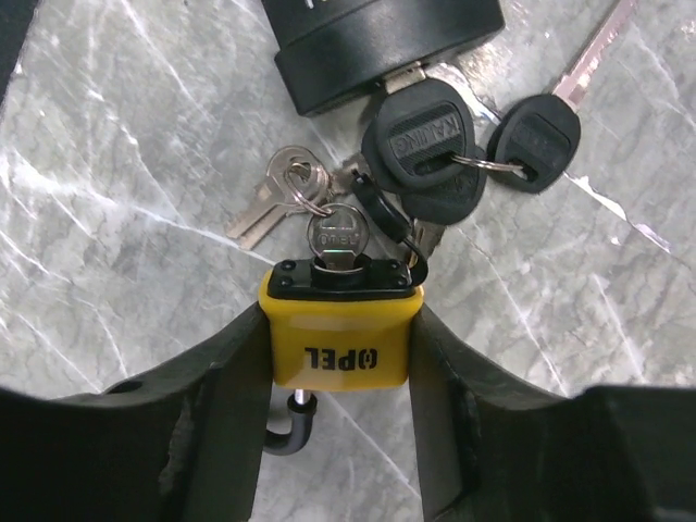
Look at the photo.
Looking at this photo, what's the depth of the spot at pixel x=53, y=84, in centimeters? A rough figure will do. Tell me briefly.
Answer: 13cm, roughly.
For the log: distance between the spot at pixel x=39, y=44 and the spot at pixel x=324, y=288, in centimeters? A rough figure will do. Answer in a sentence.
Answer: I'd say 11cm.
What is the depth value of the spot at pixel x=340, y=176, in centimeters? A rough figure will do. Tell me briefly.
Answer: Depth: 14cm.
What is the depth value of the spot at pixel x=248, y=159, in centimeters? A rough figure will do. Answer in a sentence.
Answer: I'd estimate 14cm.
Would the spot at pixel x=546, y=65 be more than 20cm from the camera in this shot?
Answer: No
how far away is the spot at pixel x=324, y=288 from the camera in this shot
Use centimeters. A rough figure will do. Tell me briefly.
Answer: 13cm or so.
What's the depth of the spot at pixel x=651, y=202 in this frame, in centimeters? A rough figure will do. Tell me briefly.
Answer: Depth: 14cm.
